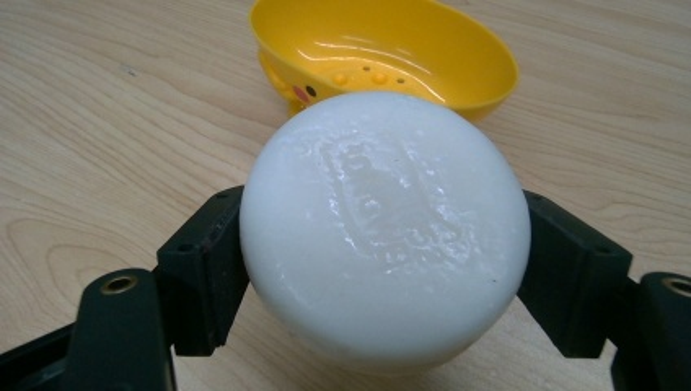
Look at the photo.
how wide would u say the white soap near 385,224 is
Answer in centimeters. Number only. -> 6.1
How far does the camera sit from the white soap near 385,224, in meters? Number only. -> 0.072
